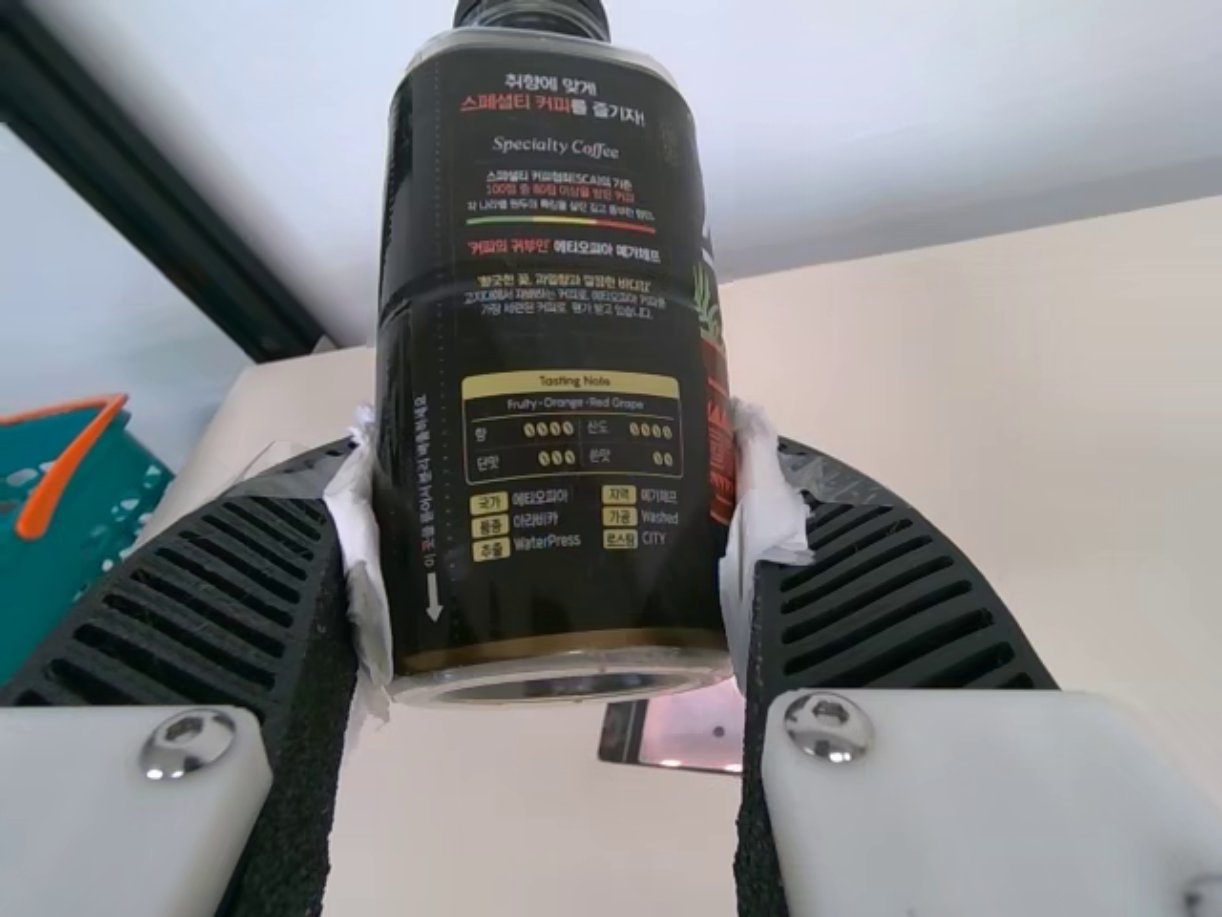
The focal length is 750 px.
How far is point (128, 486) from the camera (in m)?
0.491
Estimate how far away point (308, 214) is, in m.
0.478
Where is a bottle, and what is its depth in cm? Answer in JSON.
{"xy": [545, 344], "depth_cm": 9.9}
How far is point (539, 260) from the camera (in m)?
0.102
